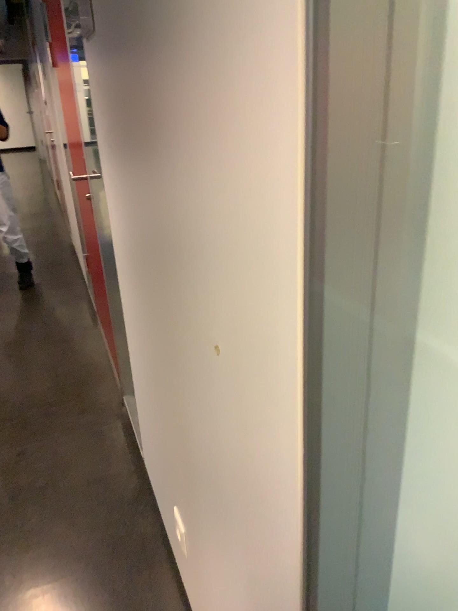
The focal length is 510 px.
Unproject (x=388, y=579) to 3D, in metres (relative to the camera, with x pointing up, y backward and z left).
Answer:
(-0.27, -0.50, -0.16)

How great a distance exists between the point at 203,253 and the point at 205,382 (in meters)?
0.20

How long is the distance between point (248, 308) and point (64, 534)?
1554mm

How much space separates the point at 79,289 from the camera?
3895 mm

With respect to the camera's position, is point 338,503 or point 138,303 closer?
point 338,503

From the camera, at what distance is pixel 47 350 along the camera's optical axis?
2.97m

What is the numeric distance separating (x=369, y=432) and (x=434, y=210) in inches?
7.3

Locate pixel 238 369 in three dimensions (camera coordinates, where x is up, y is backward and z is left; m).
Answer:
(-0.08, -0.57, -0.01)

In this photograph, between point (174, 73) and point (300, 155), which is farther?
point (174, 73)

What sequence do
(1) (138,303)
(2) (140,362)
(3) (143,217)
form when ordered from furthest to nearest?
(2) (140,362), (1) (138,303), (3) (143,217)

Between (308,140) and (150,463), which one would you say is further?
(150,463)

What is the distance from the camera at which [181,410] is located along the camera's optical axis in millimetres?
950

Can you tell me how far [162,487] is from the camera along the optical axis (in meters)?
1.49

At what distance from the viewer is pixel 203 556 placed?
1.04 m

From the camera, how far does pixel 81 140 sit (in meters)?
1.92

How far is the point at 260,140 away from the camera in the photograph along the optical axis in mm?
410

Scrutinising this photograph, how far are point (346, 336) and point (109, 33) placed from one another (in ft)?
2.96

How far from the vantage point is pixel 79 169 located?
2000mm

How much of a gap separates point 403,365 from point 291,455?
0.13m

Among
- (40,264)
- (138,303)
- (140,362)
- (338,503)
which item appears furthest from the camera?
(40,264)

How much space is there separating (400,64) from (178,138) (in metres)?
0.34

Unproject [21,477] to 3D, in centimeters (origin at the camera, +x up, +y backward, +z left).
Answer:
(-70, -199, 80)

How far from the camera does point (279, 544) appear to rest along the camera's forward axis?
0.54 metres
